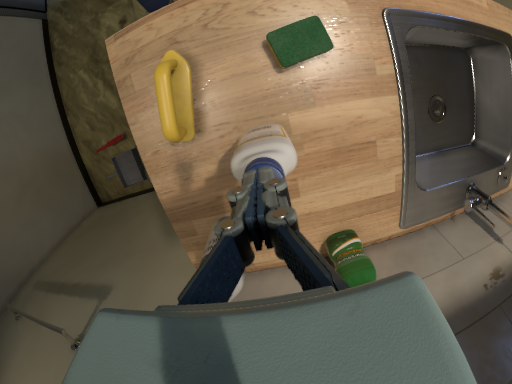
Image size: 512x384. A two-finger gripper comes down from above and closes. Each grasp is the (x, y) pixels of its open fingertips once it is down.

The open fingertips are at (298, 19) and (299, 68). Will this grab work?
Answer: Yes

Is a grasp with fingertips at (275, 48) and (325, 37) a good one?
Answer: No

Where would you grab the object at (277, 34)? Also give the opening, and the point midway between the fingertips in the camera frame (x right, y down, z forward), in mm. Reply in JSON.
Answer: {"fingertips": [[286, 22], [309, 65]], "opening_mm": 87, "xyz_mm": [71, -247, 306]}

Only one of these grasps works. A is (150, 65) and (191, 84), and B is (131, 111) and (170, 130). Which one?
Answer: A

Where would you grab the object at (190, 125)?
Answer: [[152, 104], [195, 121]]

